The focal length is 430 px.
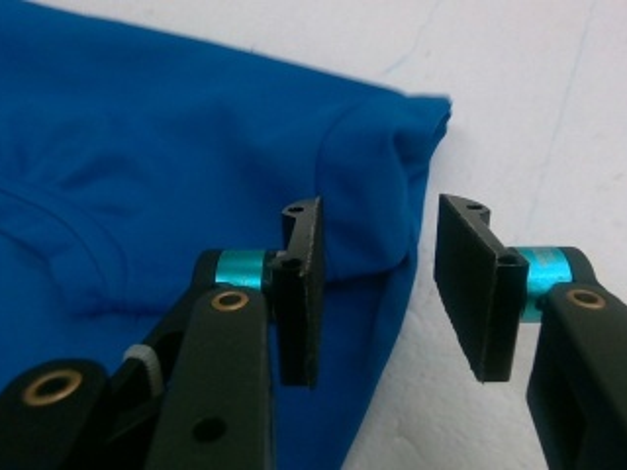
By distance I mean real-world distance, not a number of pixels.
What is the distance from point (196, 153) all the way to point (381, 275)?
3.63 inches

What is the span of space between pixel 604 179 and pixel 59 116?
229 millimetres

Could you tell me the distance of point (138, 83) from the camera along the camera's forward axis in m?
0.201

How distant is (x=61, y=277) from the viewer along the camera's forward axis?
154 mm

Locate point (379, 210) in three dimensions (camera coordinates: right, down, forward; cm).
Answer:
(2.1, -0.8, 13.2)

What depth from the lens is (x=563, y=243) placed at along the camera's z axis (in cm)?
13.8

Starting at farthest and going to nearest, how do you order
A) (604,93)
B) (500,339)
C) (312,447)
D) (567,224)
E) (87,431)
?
(604,93) > (567,224) > (312,447) > (500,339) > (87,431)

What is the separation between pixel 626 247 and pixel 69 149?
0.713ft

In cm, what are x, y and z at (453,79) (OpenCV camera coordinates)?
(6.2, -6.9, 18.5)

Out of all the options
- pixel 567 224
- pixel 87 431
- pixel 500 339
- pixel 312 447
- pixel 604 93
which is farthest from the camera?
pixel 604 93

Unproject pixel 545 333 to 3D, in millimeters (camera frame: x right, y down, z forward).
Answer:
(39, 17, 69)

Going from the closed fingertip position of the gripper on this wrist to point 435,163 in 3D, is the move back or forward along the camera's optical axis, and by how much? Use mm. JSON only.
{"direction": "forward", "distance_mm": 51}

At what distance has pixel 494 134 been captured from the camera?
166 millimetres

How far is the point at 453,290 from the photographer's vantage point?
0.316 ft

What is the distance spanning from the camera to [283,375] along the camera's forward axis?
0.278 feet

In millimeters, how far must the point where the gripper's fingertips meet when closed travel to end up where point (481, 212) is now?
30

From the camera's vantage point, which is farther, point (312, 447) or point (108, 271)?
point (108, 271)

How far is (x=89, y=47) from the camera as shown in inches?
8.24

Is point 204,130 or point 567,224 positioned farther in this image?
point 204,130

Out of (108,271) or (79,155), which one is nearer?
(108,271)

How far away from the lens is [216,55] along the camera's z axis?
198 mm

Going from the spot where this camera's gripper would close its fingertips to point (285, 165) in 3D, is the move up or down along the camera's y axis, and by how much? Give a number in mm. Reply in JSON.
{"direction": "up", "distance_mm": 31}

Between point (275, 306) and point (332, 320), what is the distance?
0.160 feet

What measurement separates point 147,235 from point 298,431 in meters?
0.086

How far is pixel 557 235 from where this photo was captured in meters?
0.139

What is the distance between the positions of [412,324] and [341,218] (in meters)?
0.040

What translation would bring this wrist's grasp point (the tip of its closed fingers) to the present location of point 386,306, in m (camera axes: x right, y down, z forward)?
(0.008, 0.016, 0.022)
